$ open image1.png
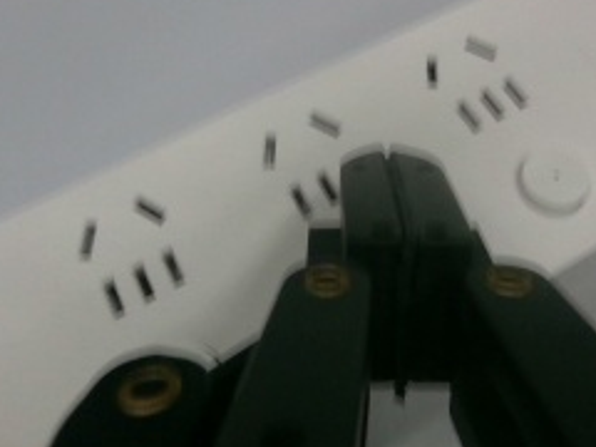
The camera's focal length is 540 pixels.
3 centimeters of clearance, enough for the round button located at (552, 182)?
yes
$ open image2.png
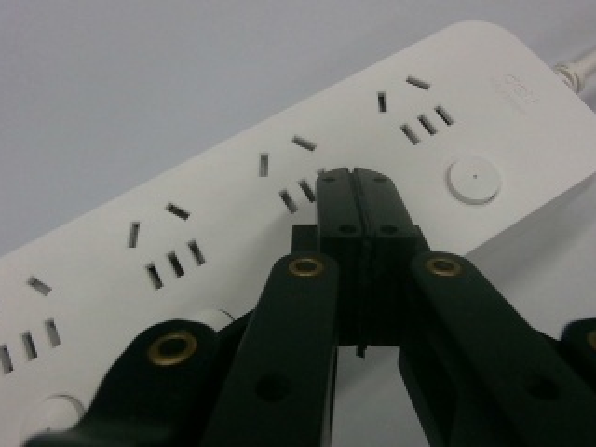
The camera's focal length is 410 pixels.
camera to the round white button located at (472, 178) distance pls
The distance from the camera to the round white button located at (472, 178) is 11.7 centimeters.
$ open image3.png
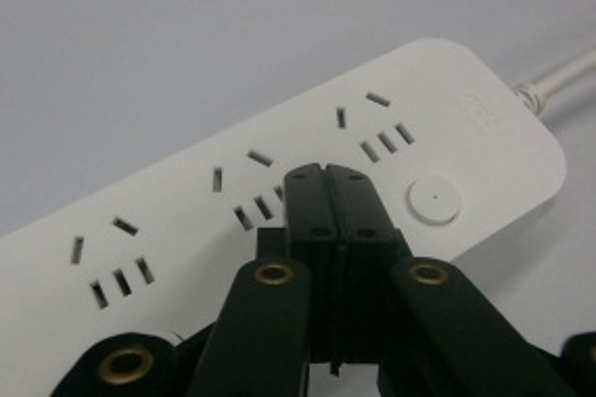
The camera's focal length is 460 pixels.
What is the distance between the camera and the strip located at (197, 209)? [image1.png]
Looking through the camera, the strip located at (197, 209) is about 11.5 centimeters away.
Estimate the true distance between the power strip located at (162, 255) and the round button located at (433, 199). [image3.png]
The segment joining the power strip located at (162, 255) and the round button located at (433, 199) has a length of 7.7 centimeters.
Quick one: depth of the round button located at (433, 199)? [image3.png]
The distance from the camera to the round button located at (433, 199) is 12.9 centimeters.
